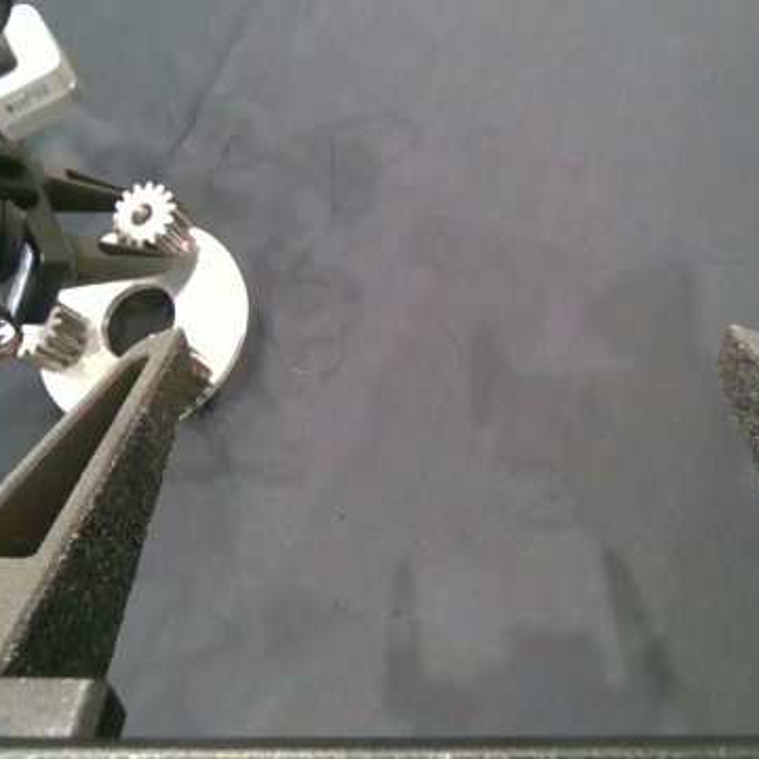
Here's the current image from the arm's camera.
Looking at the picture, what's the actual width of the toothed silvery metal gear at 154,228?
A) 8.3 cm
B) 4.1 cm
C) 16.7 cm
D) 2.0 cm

B) 4.1 cm

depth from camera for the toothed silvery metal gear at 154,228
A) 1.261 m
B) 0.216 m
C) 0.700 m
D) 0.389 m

D) 0.389 m

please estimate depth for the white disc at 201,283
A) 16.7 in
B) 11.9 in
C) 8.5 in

A) 16.7 in

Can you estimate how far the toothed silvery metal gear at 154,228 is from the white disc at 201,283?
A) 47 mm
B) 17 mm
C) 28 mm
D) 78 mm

A) 47 mm

